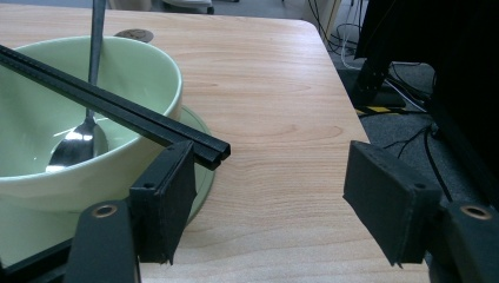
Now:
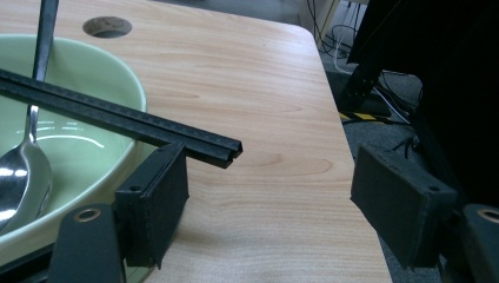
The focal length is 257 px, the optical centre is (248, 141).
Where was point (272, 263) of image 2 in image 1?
[295, 208]
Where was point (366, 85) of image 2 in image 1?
[377, 78]
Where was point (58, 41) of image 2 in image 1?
[107, 40]
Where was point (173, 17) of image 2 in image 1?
[187, 24]
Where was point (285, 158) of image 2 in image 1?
[299, 127]
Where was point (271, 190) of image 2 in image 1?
[289, 153]
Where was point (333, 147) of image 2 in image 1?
[342, 116]
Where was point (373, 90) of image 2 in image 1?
[384, 82]
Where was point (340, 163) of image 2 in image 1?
[350, 128]
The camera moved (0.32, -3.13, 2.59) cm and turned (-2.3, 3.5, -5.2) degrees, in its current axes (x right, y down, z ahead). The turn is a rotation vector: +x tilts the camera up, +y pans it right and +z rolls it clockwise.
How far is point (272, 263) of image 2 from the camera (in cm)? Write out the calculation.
Same point in image 1: (295, 208)
Lens distortion: small
With the camera's turn undone = (295, 208) rotated by (2.3, -3.5, 5.2) degrees = (273, 200)
Disparity in y = 200 − 263 = -63 px
Pixels from centre = 200 − 141 = 59 px
Depth = (focal length × move down − pixels from centre × move ahead) / disparity = (257 × (-3.13) − 59 × 2.59) / (-63) = (-804.41 − 152.81) / (-63) = -957.22 / (-63) = 15.2 cm
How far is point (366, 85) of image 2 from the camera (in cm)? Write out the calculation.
Same point in image 1: (377, 78)
Lens distortion: small
With the camera's turn undone = (377, 78) rotated by (2.3, -3.5, 5.2) degrees = (365, 80)
Disparity in y = 80 − 85 = -5 px, too small to triangulate
Depth ≈ 123.3 cm
